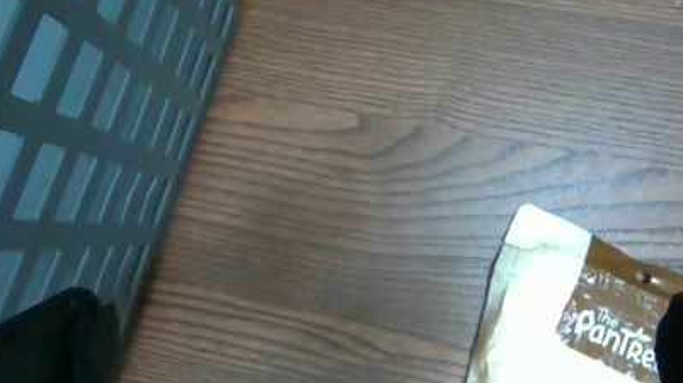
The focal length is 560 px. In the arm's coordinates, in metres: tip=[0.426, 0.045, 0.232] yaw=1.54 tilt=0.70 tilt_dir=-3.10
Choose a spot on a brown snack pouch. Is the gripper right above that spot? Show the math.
Brown snack pouch: at (564, 378)
Spot straight below the gripper: (394, 282)
Gap right in the image ≈ 0.095 m
Gap up in the image ≈ -0.051 m
Image right, in the arm's axes = (cos(yaw), sin(yaw)) = (cos(1.54), sin(1.54)) = (0.031, 1.000)
Image up, in the arm's axes = (-sin(yaw), cos(yaw)) = (-1.000, 0.031)
Move = gap right × image right + gap up × image up = 0.095 × (0.031, 1.000) + (-0.051) × (-1.000, 0.031) = (0.054, 0.093) m
Goal = tip + move = (0.426, 0.045) + (0.054, 0.093) = (0.480, 0.138) m
Length of the move = √(0.054² + 0.093²) = 0.108 m
Lined up (within 0.02 m)? 0.108 ≥ 0.02, so no
